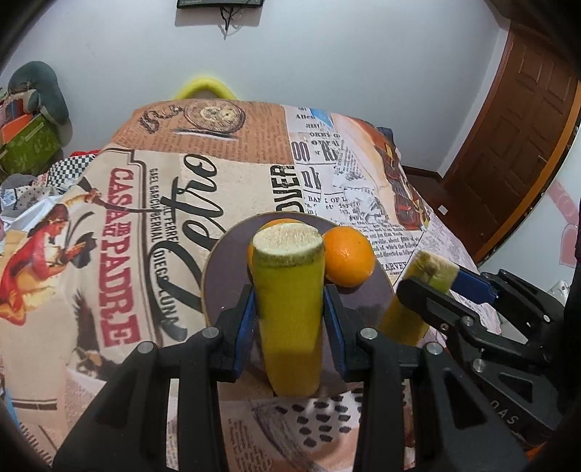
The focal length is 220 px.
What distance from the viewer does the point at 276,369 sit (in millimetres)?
112

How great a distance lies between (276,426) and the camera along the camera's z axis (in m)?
0.128

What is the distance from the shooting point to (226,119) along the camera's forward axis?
397mm

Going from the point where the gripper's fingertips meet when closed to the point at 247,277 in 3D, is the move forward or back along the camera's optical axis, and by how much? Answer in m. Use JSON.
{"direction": "forward", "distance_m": 0.070}

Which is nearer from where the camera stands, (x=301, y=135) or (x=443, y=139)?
(x=301, y=135)

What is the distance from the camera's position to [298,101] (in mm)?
1116

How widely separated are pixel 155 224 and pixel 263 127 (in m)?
0.293

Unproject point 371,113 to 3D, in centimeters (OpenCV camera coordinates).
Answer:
(52.7, -79.4, 125.7)

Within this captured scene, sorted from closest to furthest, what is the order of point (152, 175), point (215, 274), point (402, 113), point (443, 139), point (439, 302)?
point (439, 302)
point (215, 274)
point (152, 175)
point (402, 113)
point (443, 139)

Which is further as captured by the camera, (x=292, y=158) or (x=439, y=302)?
(x=292, y=158)

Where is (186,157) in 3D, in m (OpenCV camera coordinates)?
(-0.165, -0.120, 0.310)

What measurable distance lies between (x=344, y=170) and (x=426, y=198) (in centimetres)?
157.3

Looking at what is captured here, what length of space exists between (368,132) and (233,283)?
466mm

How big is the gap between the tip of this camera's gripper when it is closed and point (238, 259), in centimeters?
9.0

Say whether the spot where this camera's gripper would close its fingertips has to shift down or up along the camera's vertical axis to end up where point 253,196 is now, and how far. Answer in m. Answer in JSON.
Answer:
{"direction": "up", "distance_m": 0.086}

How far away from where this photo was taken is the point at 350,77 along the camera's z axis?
103.2cm

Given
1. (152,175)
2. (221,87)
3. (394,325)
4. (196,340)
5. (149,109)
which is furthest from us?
(221,87)

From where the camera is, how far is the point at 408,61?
95.4 cm

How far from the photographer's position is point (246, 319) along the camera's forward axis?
8.8 cm

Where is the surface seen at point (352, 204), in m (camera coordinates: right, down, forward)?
(0.091, -0.044, 0.327)

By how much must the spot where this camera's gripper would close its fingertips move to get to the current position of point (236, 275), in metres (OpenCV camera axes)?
(-0.049, 0.003, 0.065)

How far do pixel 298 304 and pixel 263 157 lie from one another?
0.321 meters

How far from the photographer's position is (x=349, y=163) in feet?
1.256

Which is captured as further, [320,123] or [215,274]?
[320,123]

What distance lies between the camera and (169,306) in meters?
0.165

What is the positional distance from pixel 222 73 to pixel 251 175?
953 millimetres

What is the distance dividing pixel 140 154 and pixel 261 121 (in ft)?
0.818
